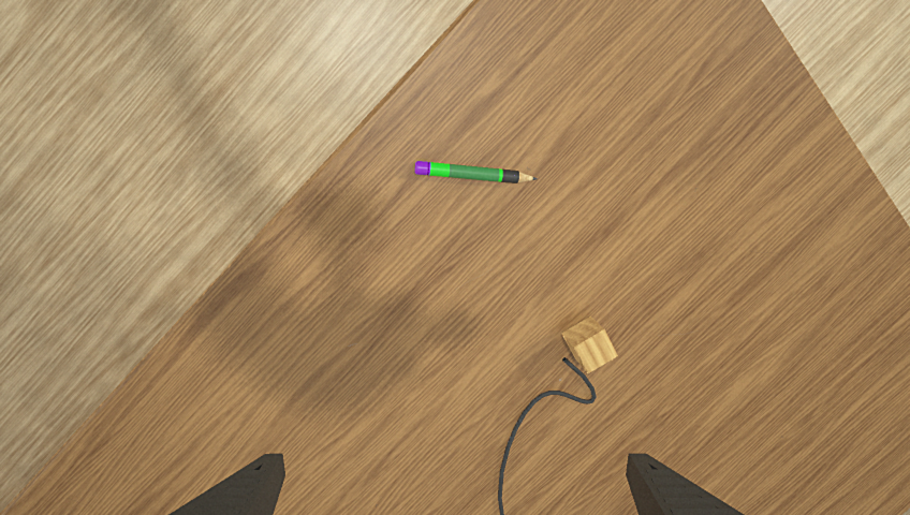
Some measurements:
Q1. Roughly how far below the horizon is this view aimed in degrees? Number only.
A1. 70

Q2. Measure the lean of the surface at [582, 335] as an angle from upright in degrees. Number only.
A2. 1

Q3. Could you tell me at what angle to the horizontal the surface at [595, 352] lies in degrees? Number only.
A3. 0

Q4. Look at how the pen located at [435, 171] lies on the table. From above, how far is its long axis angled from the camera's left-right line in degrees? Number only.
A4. 7

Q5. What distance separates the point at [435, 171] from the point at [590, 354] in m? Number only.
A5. 0.179

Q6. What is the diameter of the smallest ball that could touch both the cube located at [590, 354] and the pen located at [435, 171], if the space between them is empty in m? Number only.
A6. 0.120

